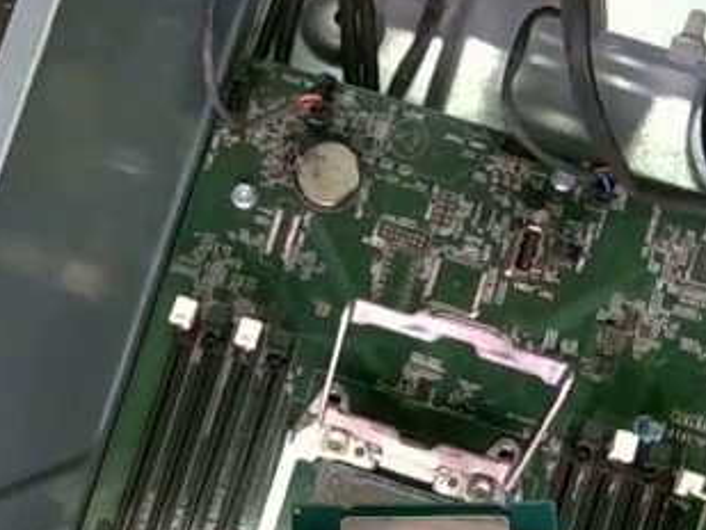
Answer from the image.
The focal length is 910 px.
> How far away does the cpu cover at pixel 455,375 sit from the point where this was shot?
281 millimeters
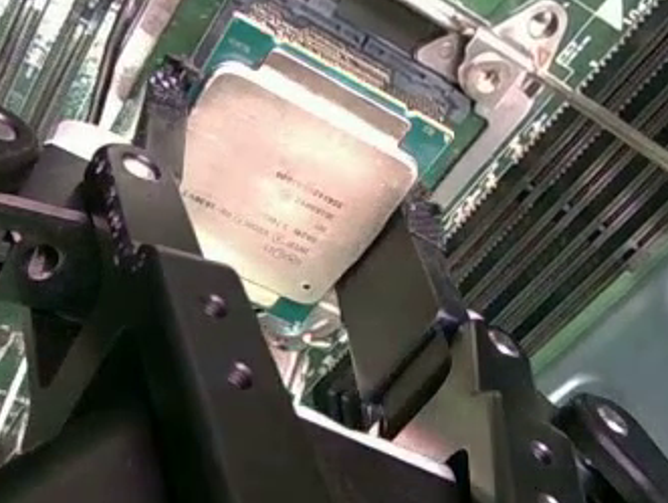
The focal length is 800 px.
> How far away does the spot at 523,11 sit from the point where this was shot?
151 millimeters
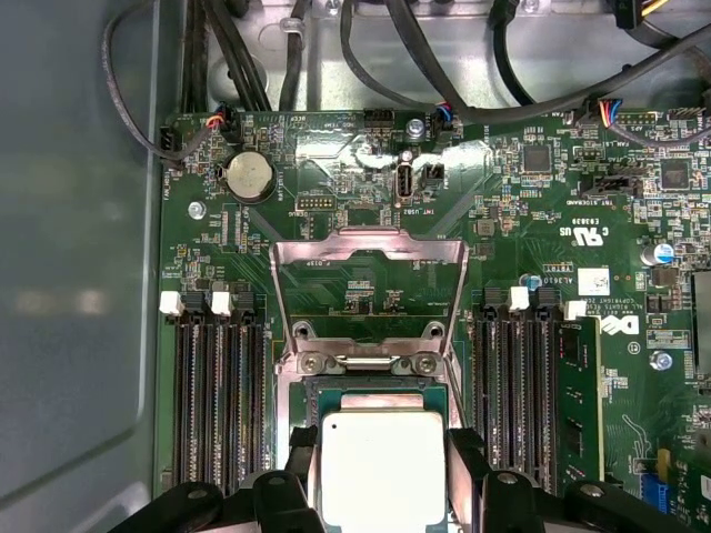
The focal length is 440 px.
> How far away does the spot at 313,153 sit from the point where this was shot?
191 millimeters
